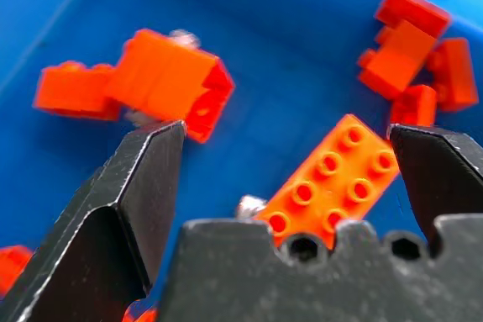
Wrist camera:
From the viewpoint of this photo, the orange brick seen at <450, 62> is 15 centimeters away.
The object referred to as the orange brick seen at <450, 62> is roughly 3 centimeters long.
